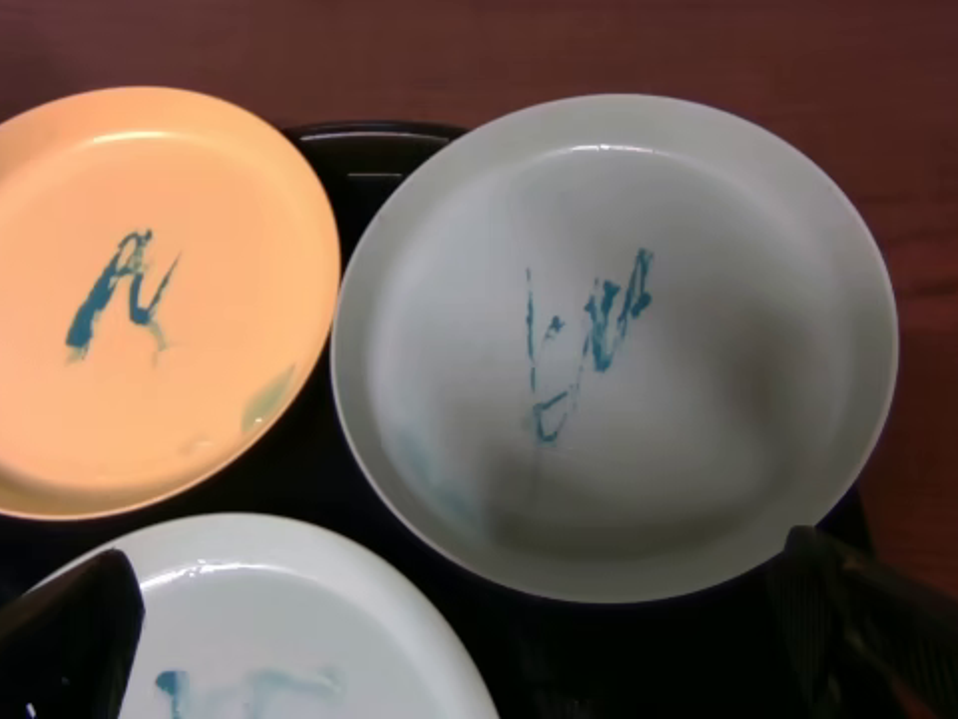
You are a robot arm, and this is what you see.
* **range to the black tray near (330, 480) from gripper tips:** 14.1 cm
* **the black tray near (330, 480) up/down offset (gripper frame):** down 6.4 cm
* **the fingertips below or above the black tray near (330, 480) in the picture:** below
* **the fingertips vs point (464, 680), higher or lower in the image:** higher
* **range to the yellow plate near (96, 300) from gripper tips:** 22.3 cm
